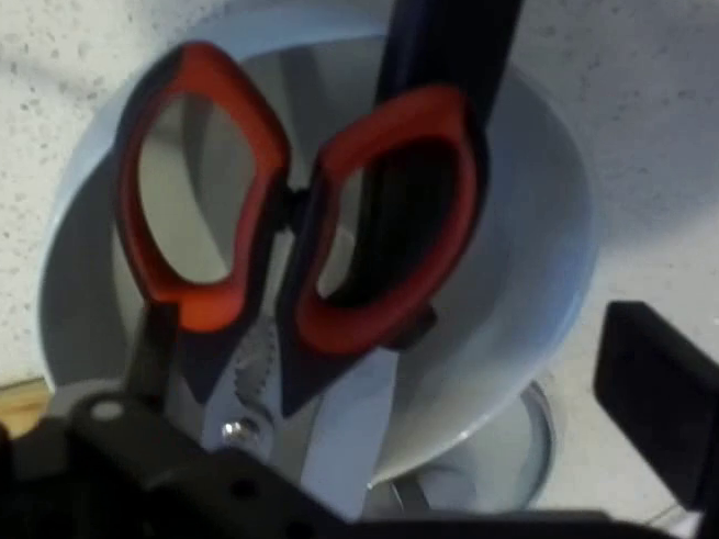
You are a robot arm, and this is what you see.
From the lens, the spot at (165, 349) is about 13 cm away.
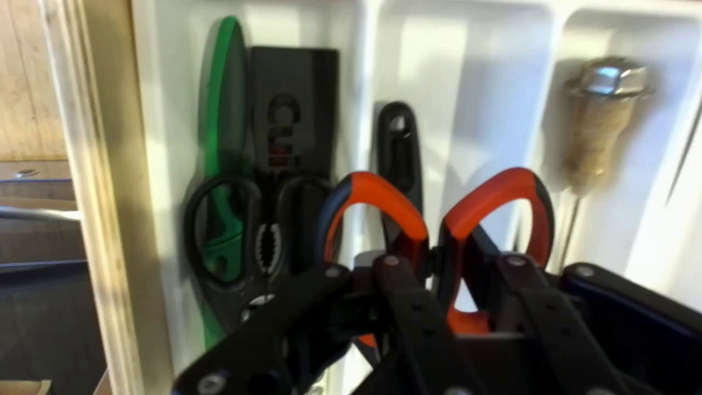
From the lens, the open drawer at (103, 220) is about 15 cm away.
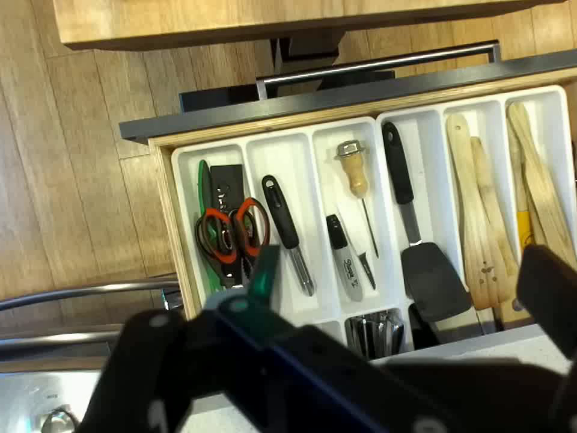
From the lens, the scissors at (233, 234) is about 61 cm away.
